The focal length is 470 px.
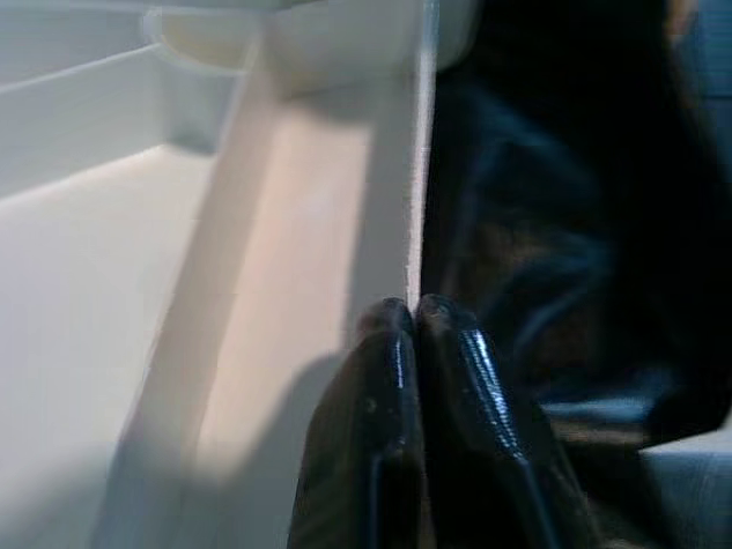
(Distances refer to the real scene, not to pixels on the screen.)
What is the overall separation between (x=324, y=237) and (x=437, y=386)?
0.088 m

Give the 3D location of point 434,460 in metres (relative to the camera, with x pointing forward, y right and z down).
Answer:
(0.067, 0.010, 0.027)

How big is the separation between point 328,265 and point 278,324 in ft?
0.077

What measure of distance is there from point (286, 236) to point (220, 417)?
0.193 ft

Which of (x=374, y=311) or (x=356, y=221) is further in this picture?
(x=356, y=221)

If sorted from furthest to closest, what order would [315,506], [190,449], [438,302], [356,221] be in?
[356,221], [190,449], [438,302], [315,506]

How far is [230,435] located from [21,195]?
0.405ft

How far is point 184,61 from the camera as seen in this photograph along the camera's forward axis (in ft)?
0.528

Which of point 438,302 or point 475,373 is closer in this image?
point 475,373

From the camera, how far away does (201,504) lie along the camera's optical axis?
0.108 m

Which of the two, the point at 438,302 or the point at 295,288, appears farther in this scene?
the point at 295,288

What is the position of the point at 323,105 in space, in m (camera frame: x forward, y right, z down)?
(0.181, -0.016, -0.065)

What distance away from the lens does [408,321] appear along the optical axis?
0.087 metres

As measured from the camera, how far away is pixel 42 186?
17.0 centimetres

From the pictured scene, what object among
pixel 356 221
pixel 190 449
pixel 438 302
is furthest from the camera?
pixel 356 221

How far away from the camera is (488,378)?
2.63 inches

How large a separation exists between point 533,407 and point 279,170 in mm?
126

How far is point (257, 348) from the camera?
0.131 m

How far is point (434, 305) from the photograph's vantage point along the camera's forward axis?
0.291 ft

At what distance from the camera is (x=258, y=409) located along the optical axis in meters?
0.121

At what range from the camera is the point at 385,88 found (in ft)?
0.594

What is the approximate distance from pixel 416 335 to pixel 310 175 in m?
0.097

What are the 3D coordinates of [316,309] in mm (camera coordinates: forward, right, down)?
(136, -14, 10)
